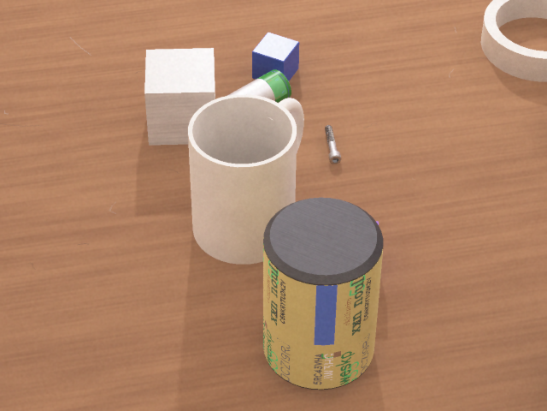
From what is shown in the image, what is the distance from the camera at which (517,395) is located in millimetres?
914

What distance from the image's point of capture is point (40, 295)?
0.973m

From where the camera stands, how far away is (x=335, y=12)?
3.945 feet

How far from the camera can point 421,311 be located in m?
0.965

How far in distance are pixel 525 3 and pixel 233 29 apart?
24.7 centimetres

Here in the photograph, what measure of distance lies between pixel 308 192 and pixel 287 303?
198 millimetres

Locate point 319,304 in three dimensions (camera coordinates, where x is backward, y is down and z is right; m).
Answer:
(-0.852, 0.060, 0.028)

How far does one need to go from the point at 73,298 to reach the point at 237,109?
0.174 meters

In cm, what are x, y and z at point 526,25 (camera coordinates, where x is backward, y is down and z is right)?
(-119.1, -15.2, 21.4)

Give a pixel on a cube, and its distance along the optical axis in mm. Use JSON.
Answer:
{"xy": [176, 91], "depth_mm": 1048}

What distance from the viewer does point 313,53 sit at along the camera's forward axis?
3.815 ft

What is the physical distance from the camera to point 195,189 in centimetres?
97.0

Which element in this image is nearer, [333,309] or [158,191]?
[333,309]

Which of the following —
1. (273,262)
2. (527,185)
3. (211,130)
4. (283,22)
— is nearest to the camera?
(273,262)

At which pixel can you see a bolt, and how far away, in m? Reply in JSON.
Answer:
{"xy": [332, 145], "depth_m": 1.072}

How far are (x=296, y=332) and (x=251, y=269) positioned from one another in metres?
0.123

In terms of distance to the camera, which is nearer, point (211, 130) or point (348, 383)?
point (348, 383)

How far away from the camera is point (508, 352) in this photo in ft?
3.083

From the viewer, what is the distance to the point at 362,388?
3.011ft
